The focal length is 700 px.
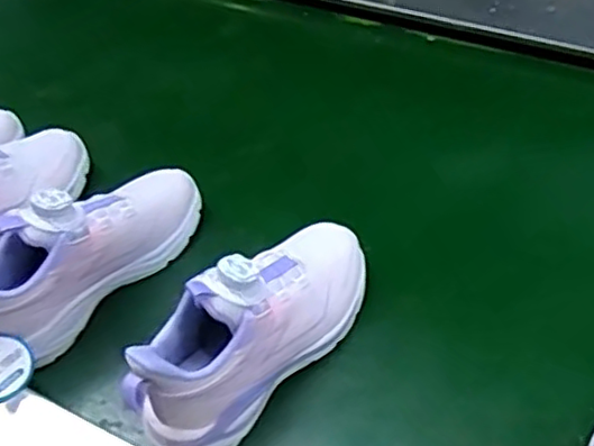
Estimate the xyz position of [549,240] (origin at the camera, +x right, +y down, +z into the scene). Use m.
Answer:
(0.225, 0.016, 0.603)

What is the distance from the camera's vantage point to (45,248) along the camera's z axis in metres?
0.551

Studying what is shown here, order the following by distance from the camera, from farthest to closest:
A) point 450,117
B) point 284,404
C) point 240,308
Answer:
point 450,117, point 284,404, point 240,308

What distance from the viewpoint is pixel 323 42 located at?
33.31 inches

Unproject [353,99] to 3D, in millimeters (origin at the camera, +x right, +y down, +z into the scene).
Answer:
(65, -142, 792)

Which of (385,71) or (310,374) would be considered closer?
(310,374)

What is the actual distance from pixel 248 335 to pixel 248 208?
258 mm

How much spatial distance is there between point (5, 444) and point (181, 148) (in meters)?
0.341

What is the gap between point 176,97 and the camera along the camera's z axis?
0.814 meters

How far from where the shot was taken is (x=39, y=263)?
552 millimetres

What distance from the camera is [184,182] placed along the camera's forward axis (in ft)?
2.191

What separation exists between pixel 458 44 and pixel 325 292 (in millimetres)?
426

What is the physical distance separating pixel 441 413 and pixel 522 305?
0.376ft

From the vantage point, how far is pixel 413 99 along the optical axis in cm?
77.0

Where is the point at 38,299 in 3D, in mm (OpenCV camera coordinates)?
(-192, 57, 552)

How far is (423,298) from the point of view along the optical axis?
1.881 feet

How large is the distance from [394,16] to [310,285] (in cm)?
44.7

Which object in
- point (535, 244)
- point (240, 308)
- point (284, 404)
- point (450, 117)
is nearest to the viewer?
point (240, 308)

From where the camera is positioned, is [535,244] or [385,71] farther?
[385,71]

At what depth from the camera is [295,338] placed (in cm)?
51.9

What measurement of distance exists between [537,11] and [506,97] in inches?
5.29

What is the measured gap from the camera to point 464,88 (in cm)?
76.5
